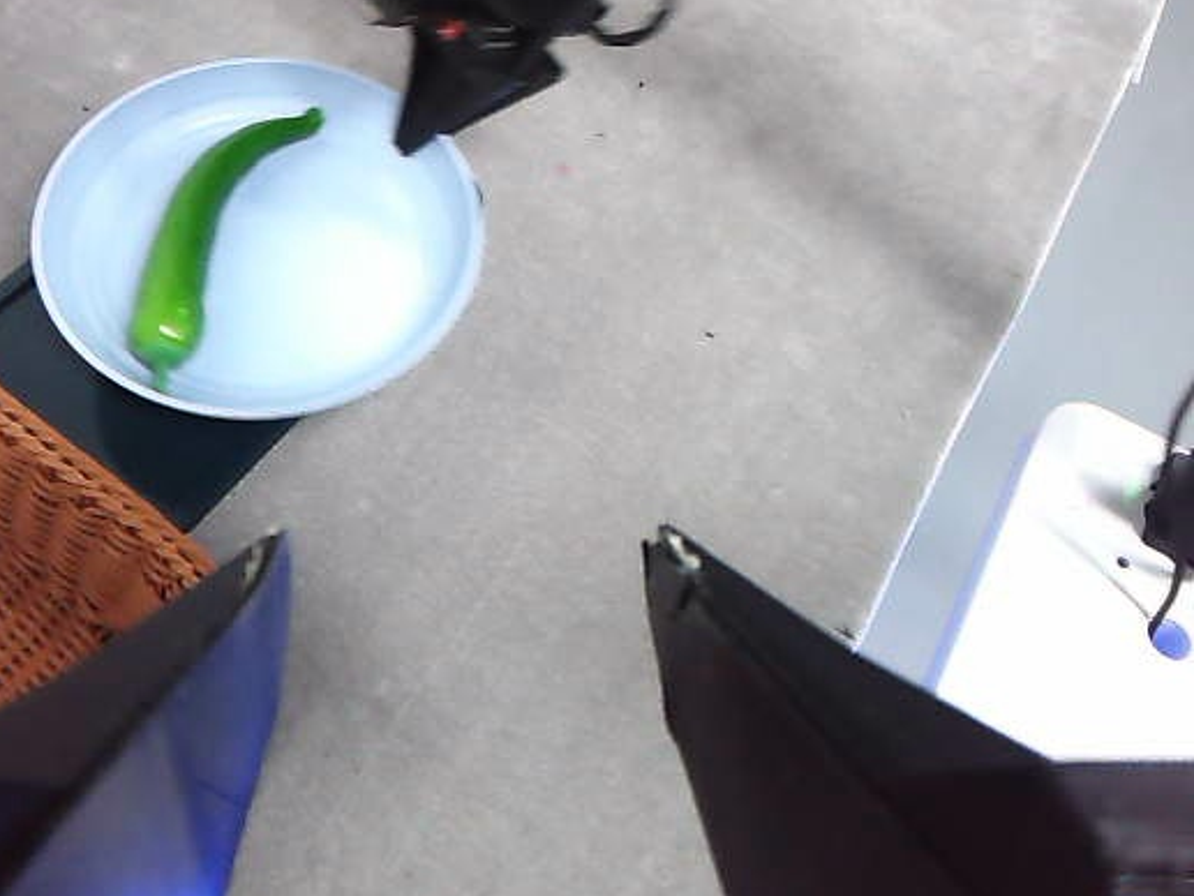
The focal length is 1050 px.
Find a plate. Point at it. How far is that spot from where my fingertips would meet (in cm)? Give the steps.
Where the fingertips would meet: at (480, 604), depth ~ 12.3 cm
Plate: at (342, 282), depth ~ 54.4 cm
Ahead = object depth - fingertip depth = 54.4 - 12.3 = 42.1 cm
Right of the fingertips ~ -6.8 cm
Down from the fingertips ~ -6.6 cm
Distance = sqrt(ahead**2 + right**2 + down**2) = sqrt(42.1**2 + (-6.8)**2 + (-6.6)**2) = 43.2 cm
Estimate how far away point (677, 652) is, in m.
0.119
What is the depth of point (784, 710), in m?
0.092
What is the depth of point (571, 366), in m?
0.534
